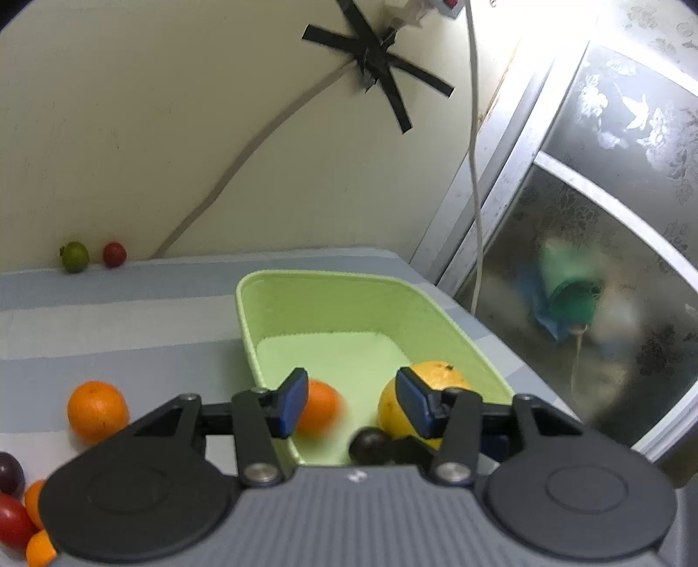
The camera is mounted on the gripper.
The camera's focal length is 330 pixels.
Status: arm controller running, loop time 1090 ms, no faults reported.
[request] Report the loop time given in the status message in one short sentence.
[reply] The loop time is 1090 ms.
[request] How far is the spot at (266, 322) from where the picture was taken? A rough figure will do.
[reply] Approximately 0.25 metres.
[request] is the spot at (337, 343) behind the spot at (411, 123) depth-wise
(Y/N)
[reply] N
[request] The spot at (565, 145) further away than the tangerine at (321, 412)? (Y/N)
[reply] Y
[request] Please tell me the depth of the spot at (418, 150) as seen from the camera. A rough figure will do.
[reply] I'd estimate 0.43 metres.
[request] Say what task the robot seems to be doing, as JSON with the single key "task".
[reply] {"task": "sorting fruit into or out of a container"}
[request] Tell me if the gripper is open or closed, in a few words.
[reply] It is open.
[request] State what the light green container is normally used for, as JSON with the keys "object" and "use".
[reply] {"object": "light green container", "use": "holding or storing items"}
